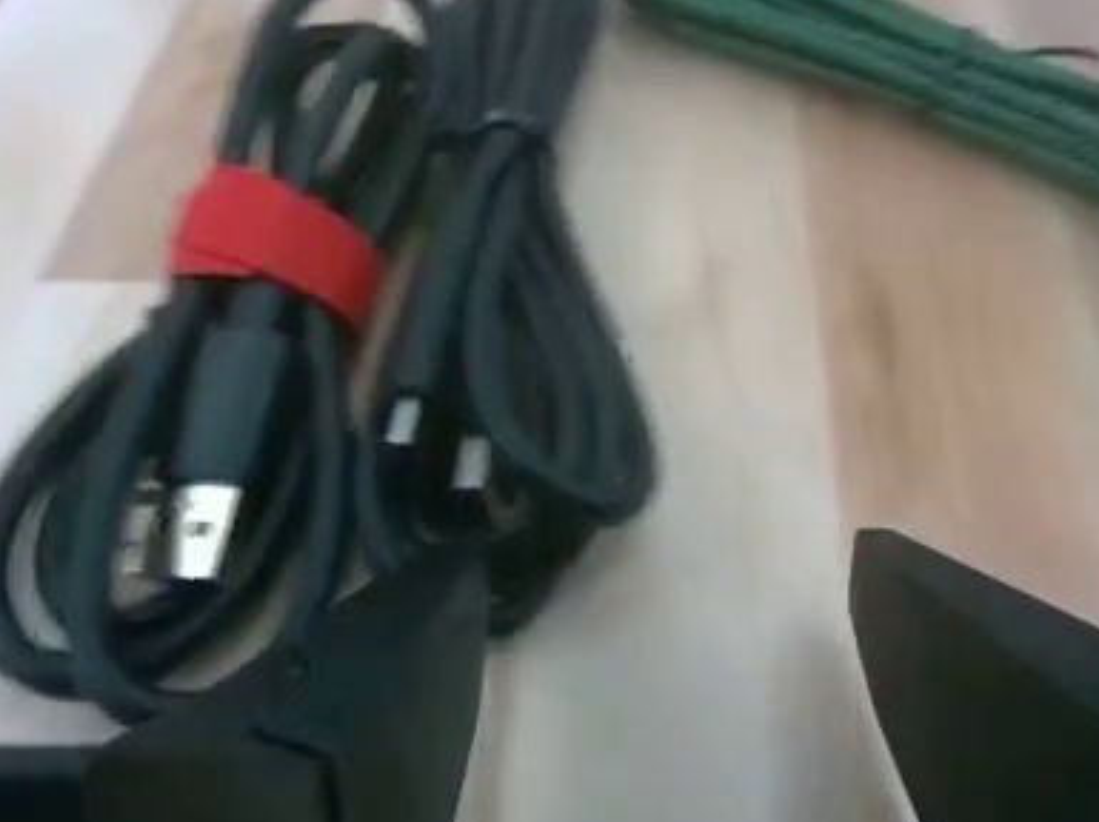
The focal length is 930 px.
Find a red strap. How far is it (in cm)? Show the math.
Pixel: (255, 229)
Opposite edges: (184, 212), (380, 272)
Span in the image = √((380 - 184)² + (272 - 212)²) = 205 px
Real span ≈ 2.8 cm
Distance from the camera = focal length · real span / span in the image = 930 · 2.8 / 205 = 12.7 cm
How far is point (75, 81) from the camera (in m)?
0.19
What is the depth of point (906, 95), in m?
0.17
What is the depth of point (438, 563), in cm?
9.3
